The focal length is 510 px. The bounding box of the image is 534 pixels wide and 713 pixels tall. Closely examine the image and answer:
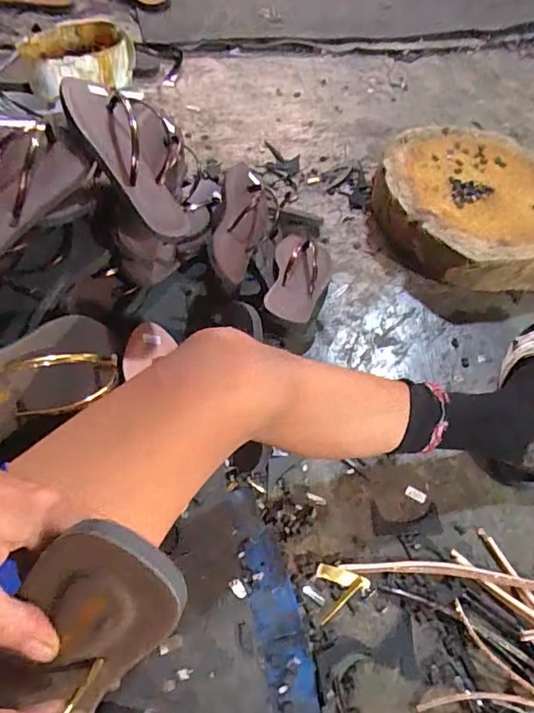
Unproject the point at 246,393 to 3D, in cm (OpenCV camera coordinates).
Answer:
(-1.7, 3.4, 44.3)

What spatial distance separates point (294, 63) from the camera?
1.215 metres

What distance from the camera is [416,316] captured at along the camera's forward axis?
770 millimetres

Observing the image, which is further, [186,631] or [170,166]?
[170,166]

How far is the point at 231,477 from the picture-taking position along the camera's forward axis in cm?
61.7

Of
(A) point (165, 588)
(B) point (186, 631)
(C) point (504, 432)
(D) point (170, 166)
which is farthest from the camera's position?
(D) point (170, 166)

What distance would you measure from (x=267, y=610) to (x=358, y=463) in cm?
20.2

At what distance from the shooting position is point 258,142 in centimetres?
101.4

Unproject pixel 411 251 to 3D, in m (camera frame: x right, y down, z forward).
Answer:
(0.229, -0.162, 0.799)

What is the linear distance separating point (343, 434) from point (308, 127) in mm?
784

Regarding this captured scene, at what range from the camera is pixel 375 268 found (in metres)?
0.822

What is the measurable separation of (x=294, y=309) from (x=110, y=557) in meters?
0.471

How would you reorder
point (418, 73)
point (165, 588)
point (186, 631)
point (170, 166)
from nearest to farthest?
point (165, 588) < point (186, 631) < point (170, 166) < point (418, 73)

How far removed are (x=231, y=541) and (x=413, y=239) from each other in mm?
519

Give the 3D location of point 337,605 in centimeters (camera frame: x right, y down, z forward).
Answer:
(7.6, 26.8, 53.5)

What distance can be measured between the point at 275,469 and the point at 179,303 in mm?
272

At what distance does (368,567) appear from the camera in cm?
55.5

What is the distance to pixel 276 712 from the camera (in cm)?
47.1

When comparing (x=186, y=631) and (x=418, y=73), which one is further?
(x=418, y=73)

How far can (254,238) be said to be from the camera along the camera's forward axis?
2.386ft

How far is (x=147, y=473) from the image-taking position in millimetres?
404

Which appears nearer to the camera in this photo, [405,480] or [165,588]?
[165,588]

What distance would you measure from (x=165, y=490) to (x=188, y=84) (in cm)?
100.7
